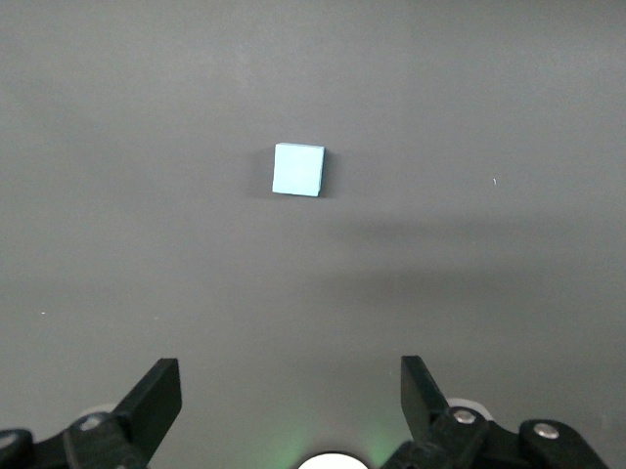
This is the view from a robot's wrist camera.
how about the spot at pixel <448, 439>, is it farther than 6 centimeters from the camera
yes
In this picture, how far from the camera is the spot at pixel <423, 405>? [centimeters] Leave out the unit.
11.9
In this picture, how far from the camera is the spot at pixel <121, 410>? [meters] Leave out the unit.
0.116
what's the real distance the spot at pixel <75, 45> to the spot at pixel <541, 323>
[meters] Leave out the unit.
0.774
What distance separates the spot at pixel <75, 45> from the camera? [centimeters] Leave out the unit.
49.7
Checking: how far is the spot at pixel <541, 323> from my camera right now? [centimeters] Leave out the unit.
57.9
